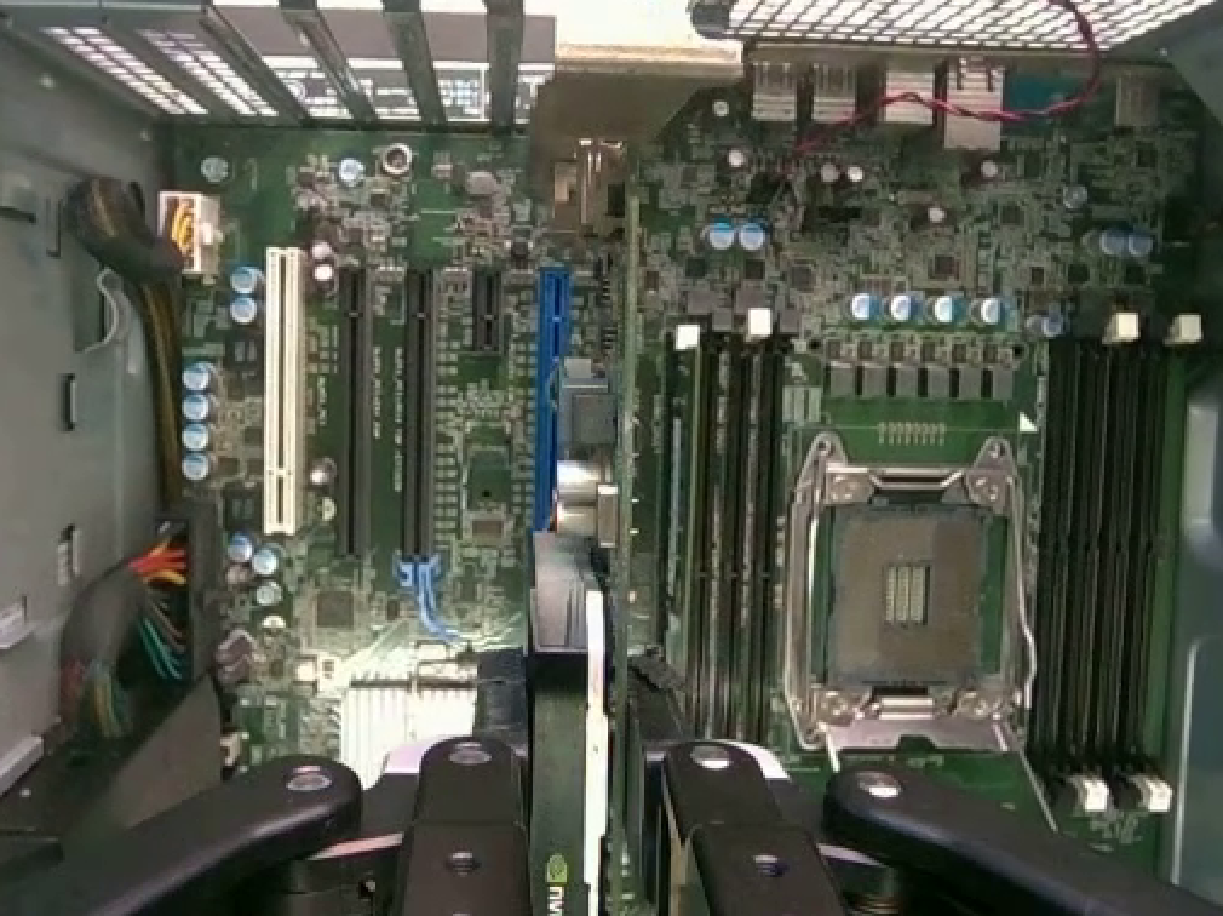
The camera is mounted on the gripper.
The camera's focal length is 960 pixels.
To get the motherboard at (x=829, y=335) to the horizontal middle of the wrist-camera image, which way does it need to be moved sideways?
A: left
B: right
A
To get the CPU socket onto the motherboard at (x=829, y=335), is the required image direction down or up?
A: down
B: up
B
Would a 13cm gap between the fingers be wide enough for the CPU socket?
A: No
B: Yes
B
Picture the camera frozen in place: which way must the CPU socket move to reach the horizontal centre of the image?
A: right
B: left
B
